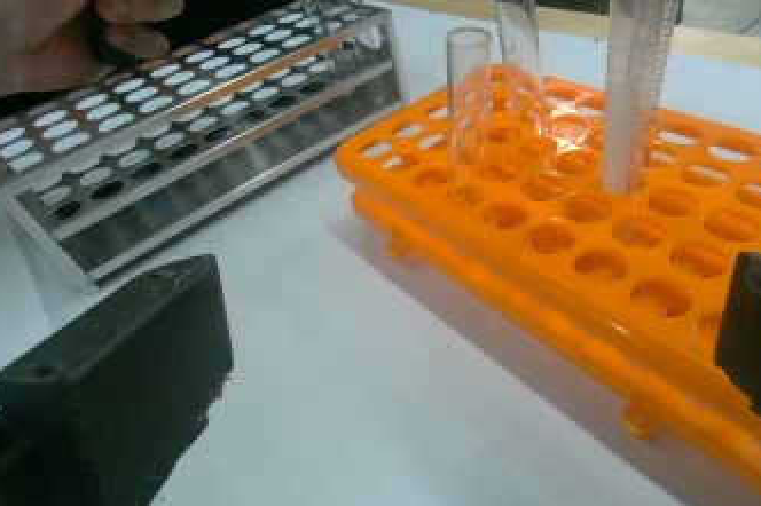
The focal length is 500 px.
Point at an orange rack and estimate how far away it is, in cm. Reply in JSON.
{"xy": [601, 266], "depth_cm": 17.6}
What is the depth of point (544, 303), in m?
0.177
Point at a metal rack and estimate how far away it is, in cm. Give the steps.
Location: (163, 159)
Edges: (14, 217), (398, 60)
Apparent size = √((398 − 14)² + (217 − 60)²) = 415 px
Real size ≈ 24.0 cm
Depth = focal length × real size / apparent size = 500 × 24.0 / 415 = 28.9 cm
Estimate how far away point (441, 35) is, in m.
0.480
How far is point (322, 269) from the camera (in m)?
0.267
